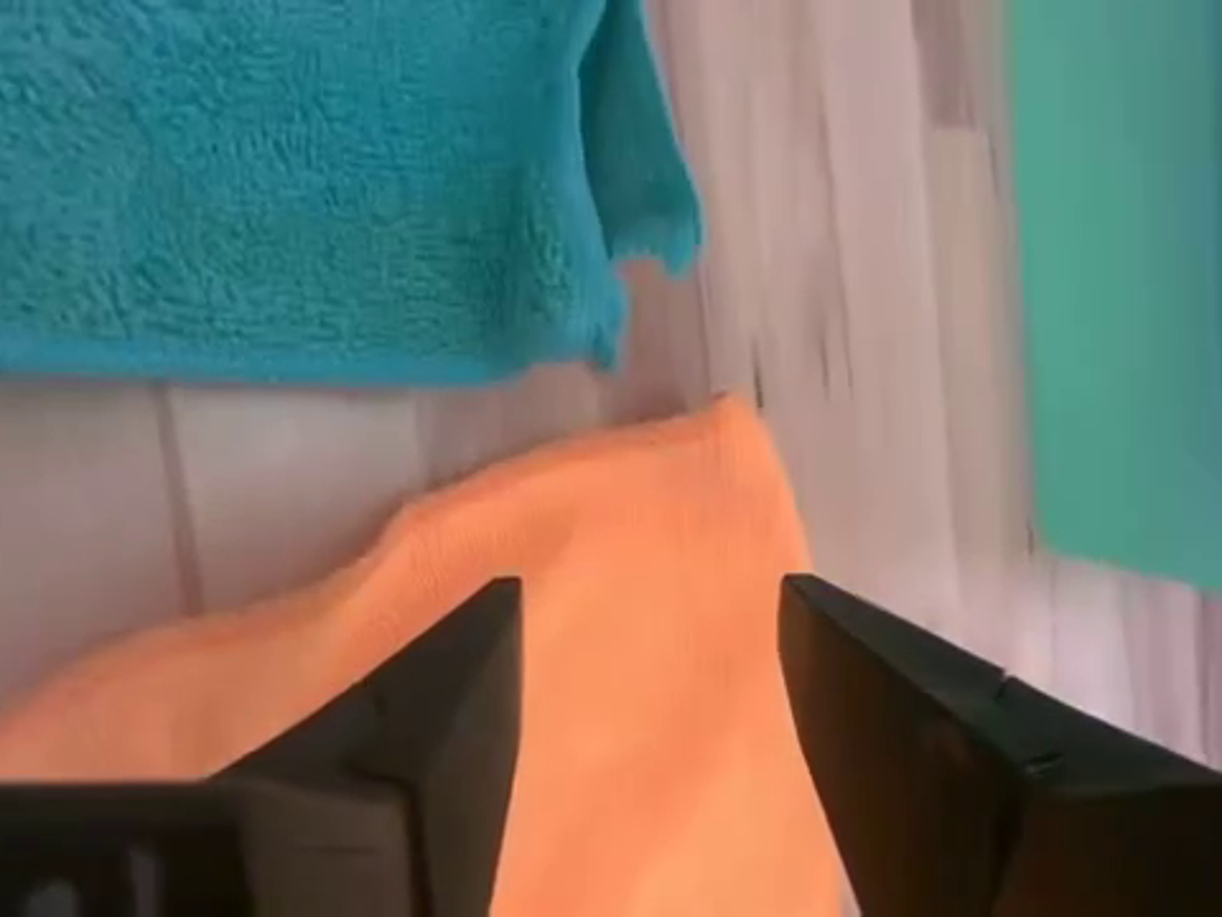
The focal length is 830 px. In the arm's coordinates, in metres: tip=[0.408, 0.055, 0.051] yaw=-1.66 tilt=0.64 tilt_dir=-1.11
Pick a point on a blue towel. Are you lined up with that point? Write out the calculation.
Blue towel: pixel (182, 189)
Going straight down, the gripper lands at: (455, 545)
Error right in the image ≈ -0.048 m
Error up in the image ≈ 0.062 m
Image right, in the arm's axes = (cos(yaw), sin(yaw)) = (cos(-1.66), sin(-1.66)) = (-0.089, -0.996)
Image up, in the arm's axes = (-sin(yaw), cos(yaw)) = (0.996, -0.089)
Move = error right × image right + error up × image up = -0.048 × (-0.089, -0.996) + 0.062 × (0.996, -0.089) = (0.066, 0.042) m
Goal = tip + move = (0.408, 0.055) + (0.066, 0.042) = (0.474, 0.097) m
Distance to move = √(0.066² + 0.042²) = 0.078 m
Lined up (within 0.02 m)? 0.078 ≥ 0.02, so no
